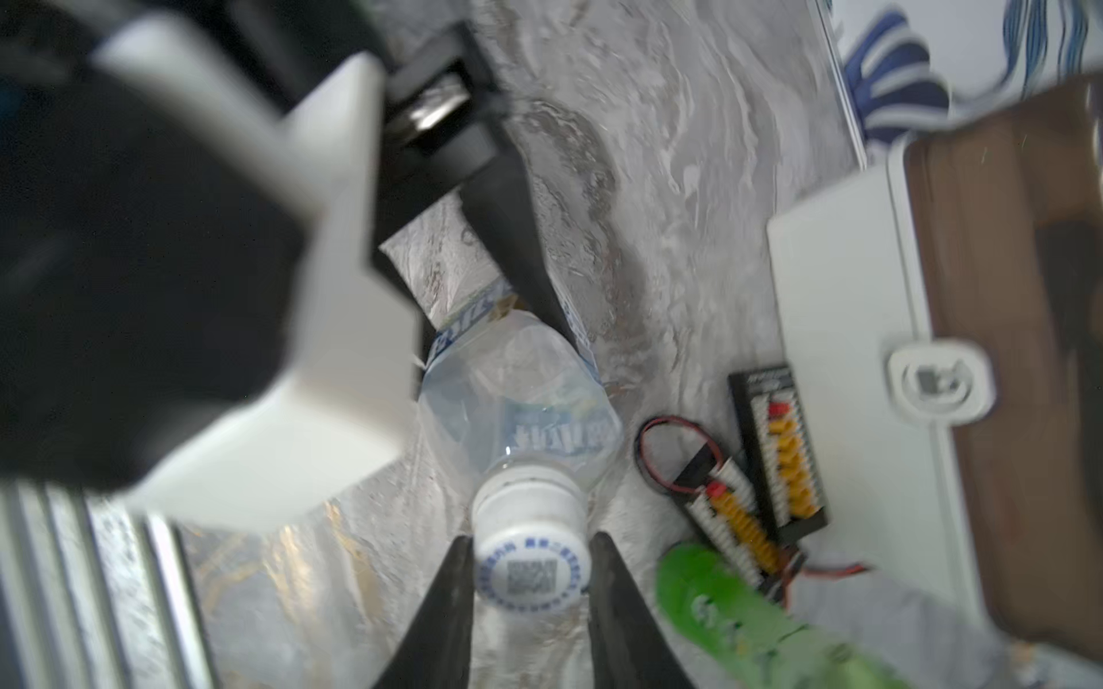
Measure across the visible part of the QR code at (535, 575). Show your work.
Actual span ≈ 1.1 cm
Edges: (508, 577), (555, 575)
Span in pixels = √((555 - 508)² + (577 - 575)²) = 47 px
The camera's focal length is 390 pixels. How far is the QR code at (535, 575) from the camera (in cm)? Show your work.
Distance = focal length × actual span / span in pixels = 390 × 1.1 / 47 = 9.1 cm
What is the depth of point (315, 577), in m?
0.281
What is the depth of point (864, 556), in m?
0.344
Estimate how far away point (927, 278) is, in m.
0.265
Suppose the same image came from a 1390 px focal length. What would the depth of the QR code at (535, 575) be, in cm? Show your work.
Distance = focal length × actual span / span in pixels = 1390 × 1.1 / 47 = 32.5 cm
